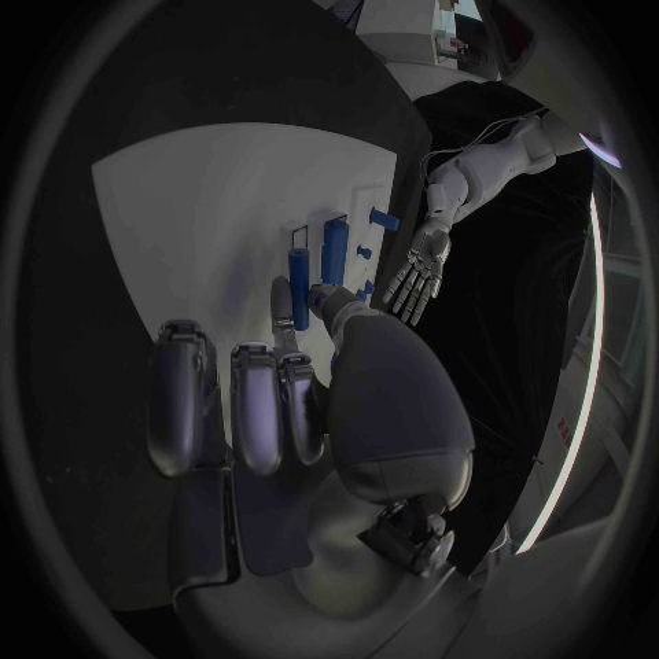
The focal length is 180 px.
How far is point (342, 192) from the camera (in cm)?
18.8
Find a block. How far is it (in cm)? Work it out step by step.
Position in the image: (334, 246)
Edge pixels: (321, 249), (346, 251)
Span in pixels = sqrt((346 - 321)^2 + (251 - 249)^2) = 25 px
Real span ≈ 2.4 cm
Depth = focal length * real span / span in pixels = 180 * 2.4 / 25 = 17.3 cm
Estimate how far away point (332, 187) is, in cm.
17.2
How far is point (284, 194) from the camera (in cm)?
13.0
